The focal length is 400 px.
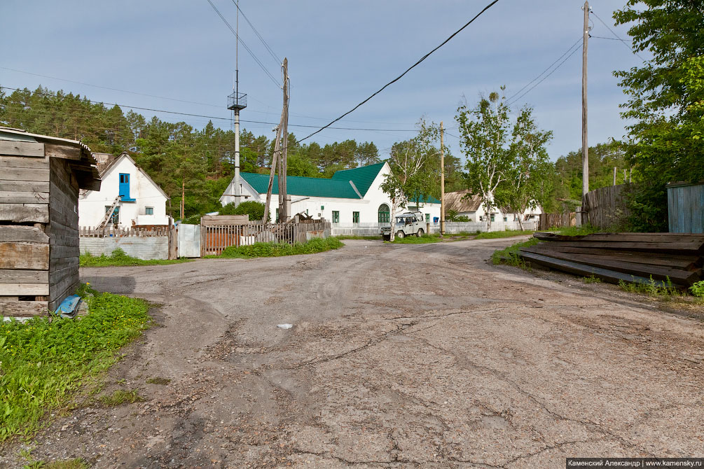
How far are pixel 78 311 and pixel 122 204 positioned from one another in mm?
32226

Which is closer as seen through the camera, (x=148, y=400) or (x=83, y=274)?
(x=148, y=400)

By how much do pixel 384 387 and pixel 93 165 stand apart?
626cm

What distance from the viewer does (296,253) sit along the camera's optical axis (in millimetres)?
19891

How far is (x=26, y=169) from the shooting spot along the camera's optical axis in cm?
528

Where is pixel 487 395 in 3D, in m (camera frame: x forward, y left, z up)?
(3.66, -1.24, -1.48)

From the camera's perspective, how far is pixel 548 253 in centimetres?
1254

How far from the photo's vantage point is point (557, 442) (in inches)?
113

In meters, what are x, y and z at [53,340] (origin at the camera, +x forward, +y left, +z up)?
(4.70, 3.52, -1.25)

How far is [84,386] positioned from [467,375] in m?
3.86

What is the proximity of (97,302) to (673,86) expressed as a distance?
696 inches

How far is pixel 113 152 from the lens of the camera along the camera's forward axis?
55.7 metres

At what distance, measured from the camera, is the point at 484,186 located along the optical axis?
3819cm

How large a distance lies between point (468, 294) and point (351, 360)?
4740 millimetres

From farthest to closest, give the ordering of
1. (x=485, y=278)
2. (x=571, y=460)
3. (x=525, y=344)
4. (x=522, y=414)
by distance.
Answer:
(x=485, y=278)
(x=525, y=344)
(x=522, y=414)
(x=571, y=460)

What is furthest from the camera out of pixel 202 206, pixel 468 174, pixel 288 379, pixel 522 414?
pixel 202 206

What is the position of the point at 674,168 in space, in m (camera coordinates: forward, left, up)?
(12.43, -10.08, 2.07)

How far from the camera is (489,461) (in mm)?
2664

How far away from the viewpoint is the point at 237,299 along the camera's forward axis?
340 inches

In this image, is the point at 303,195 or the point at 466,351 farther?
the point at 303,195

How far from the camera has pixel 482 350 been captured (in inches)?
193

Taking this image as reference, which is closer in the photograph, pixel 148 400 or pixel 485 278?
pixel 148 400

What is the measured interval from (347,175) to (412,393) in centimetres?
4818
